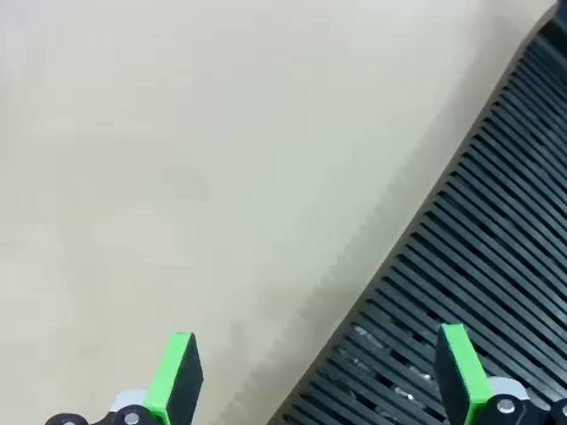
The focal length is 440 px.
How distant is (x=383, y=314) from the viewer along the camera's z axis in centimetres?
23.8

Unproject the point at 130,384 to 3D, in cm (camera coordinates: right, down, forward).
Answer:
(-9.2, 10.1, 23.9)

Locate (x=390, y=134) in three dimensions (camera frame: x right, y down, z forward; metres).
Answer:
(0.069, -0.050, 0.277)

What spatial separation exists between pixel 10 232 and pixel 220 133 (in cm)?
15.1

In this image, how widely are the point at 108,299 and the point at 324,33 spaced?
22.3 centimetres

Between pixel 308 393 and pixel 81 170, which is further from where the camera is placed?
pixel 81 170

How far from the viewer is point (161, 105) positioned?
10.56 inches

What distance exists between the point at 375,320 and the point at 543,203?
13.7 cm

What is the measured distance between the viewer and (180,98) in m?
0.27

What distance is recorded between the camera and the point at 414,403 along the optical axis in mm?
230

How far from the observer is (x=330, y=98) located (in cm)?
27.8

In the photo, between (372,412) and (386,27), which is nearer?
(372,412)

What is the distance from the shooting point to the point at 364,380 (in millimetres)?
231

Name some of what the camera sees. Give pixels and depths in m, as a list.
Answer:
- rack (529, 228): 0.252 m

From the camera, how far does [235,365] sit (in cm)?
24.6

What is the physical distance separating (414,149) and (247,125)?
0.357 ft

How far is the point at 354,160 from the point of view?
27.3 cm

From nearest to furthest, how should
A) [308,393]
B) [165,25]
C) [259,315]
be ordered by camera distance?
[308,393] → [259,315] → [165,25]
